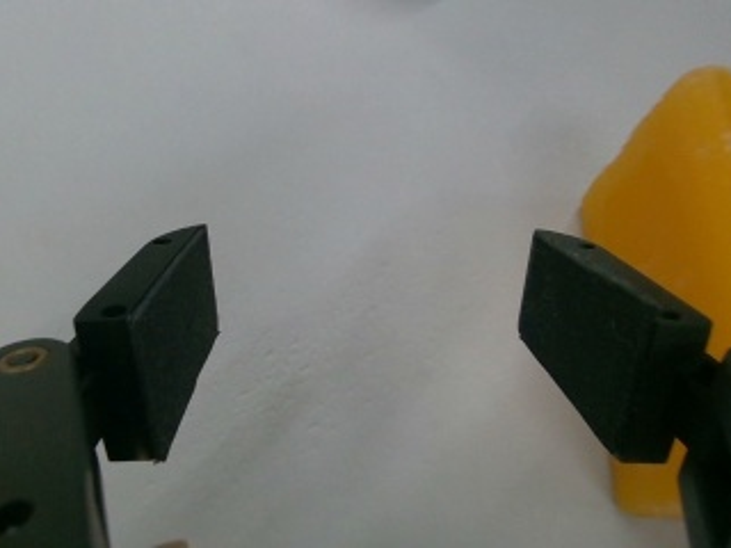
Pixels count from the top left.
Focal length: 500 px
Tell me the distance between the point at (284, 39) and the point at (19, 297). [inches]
About 5.9 inches, straight-line.

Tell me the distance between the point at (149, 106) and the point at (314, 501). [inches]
About 6.5 inches, straight-line.

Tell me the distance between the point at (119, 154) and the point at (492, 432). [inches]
About 6.7 inches, straight-line.

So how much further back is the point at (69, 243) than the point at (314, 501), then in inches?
Depth difference is 1.1 inches.

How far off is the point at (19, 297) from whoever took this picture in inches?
Estimated at 6.4 inches.

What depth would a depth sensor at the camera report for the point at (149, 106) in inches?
I'd say 7.9 inches.

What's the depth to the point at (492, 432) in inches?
Around 6.2 inches.

